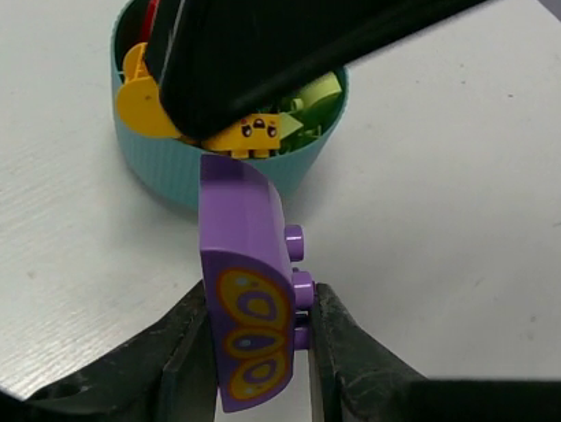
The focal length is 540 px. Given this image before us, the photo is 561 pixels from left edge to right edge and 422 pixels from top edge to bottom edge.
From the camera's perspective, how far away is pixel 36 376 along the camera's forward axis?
0.310 metres

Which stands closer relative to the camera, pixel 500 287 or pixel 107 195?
pixel 107 195

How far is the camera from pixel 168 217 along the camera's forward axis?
379 mm

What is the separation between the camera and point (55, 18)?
1.421ft

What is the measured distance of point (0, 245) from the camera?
1.115 ft

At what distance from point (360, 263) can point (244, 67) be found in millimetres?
315

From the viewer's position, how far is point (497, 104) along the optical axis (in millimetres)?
524

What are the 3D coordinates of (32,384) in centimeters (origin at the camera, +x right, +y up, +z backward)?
(-14.5, -10.1, -30.8)

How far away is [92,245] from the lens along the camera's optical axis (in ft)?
1.166

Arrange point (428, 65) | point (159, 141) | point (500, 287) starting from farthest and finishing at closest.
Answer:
point (428, 65), point (500, 287), point (159, 141)

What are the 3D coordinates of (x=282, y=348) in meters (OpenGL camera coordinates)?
(0.001, -0.033, -0.128)

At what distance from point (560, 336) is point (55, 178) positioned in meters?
0.399

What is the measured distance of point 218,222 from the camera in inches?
4.55

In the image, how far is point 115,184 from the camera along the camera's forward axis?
1.247 ft

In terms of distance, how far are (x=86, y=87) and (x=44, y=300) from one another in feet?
0.556

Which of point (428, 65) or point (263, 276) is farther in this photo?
point (428, 65)

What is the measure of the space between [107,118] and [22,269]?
129mm

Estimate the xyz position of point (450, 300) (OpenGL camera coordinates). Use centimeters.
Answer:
(13.1, -6.9, -40.7)

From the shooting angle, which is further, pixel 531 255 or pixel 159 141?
pixel 531 255

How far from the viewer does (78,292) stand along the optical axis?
1.112ft

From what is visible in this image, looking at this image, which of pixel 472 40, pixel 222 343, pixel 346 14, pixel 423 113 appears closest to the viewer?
pixel 346 14

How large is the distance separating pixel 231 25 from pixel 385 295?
32.4 centimetres

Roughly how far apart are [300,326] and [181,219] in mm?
264
